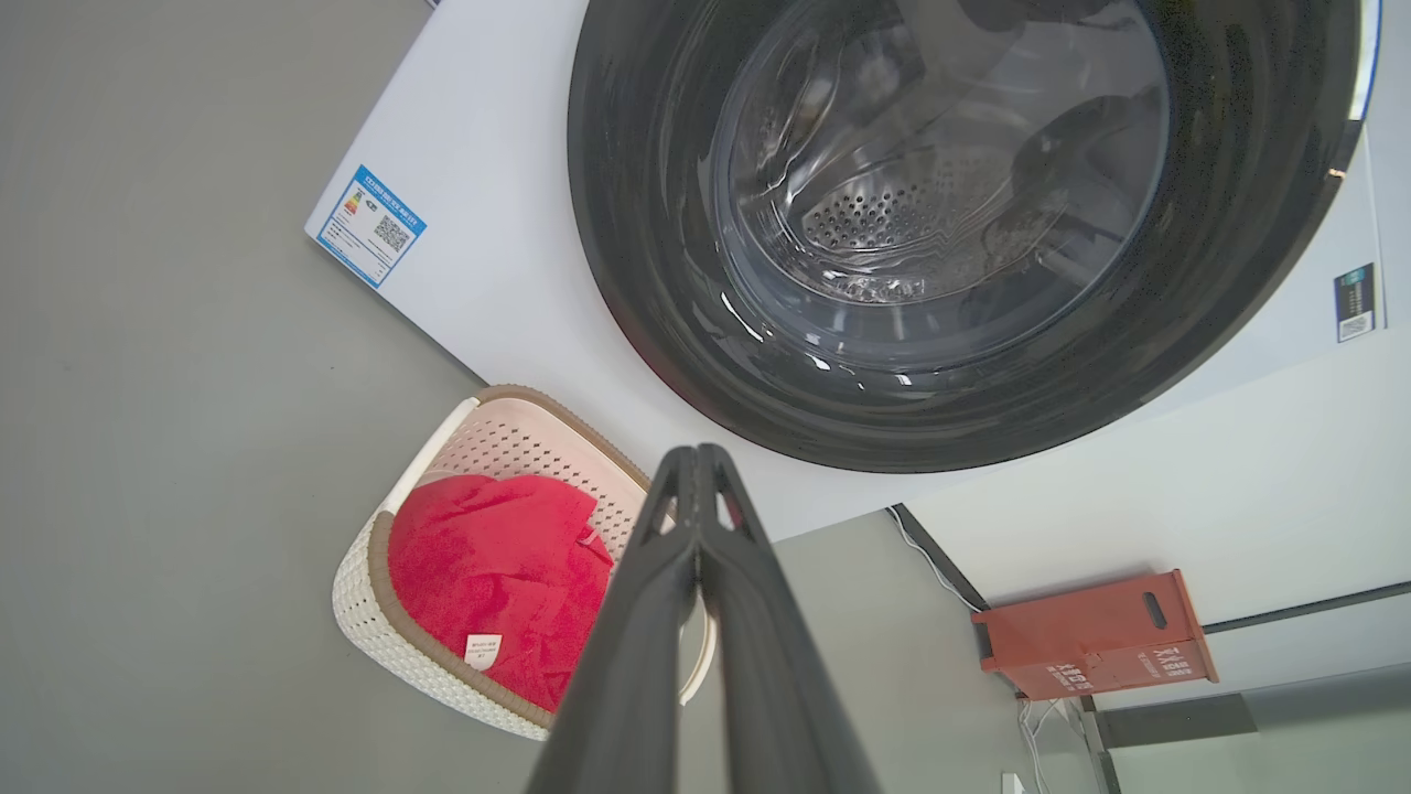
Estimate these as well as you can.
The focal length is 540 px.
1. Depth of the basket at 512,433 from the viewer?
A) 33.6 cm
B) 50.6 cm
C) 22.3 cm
B) 50.6 cm
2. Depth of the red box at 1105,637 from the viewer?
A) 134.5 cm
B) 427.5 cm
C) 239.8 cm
A) 134.5 cm
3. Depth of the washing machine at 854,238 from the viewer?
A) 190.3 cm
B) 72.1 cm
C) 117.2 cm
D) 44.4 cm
D) 44.4 cm
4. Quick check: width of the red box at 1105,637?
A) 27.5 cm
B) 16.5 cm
A) 27.5 cm
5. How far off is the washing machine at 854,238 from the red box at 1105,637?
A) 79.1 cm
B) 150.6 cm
B) 150.6 cm
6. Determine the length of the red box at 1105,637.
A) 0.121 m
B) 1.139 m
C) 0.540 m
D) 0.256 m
C) 0.540 m
